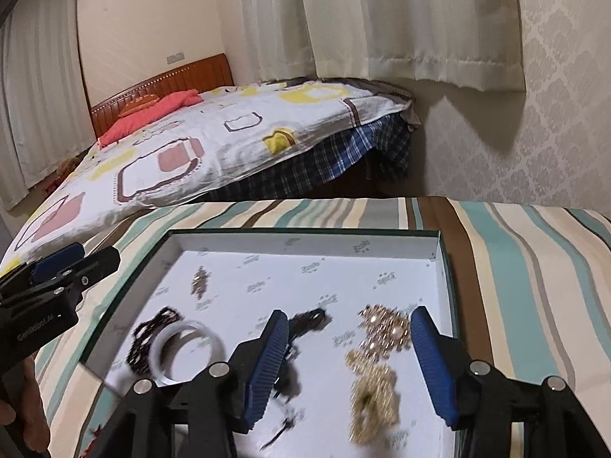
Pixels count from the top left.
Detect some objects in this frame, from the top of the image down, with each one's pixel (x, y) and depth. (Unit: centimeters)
red pillow: [146, 101]; 148.3 cm
red pillow: [124, 126]; 136.8 cm
bed: [304, 138]; 67.8 cm
small gold brooch: [199, 284]; 27.2 cm
small gold brooch: [387, 329]; 20.5 cm
white bangle bracelet: [218, 354]; 20.1 cm
dark beaded bracelet: [137, 358]; 18.8 cm

